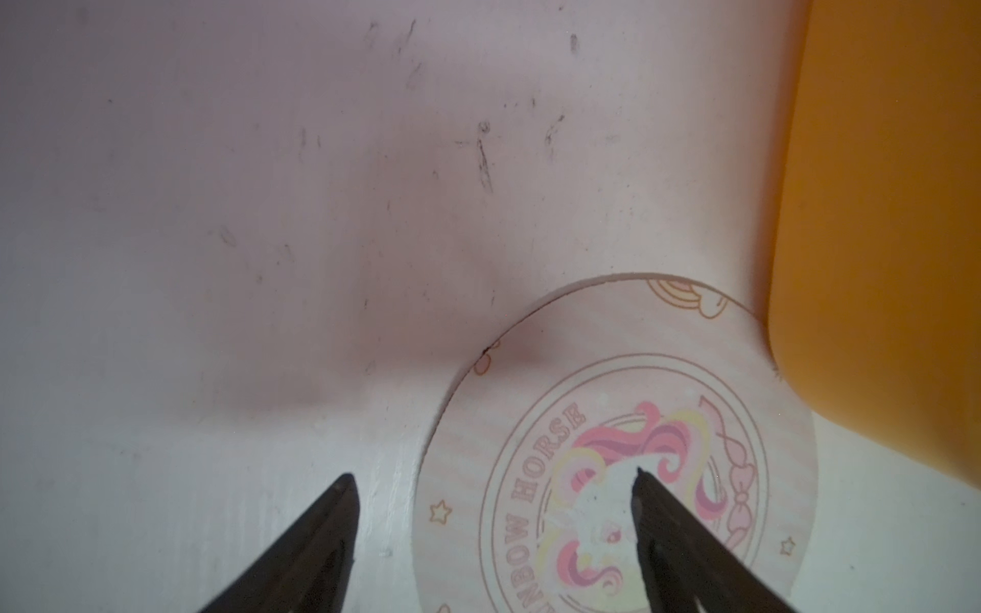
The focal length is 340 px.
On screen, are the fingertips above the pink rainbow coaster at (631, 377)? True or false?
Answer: false
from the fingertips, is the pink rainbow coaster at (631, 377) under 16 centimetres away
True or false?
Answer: true
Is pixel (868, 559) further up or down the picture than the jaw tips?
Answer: down
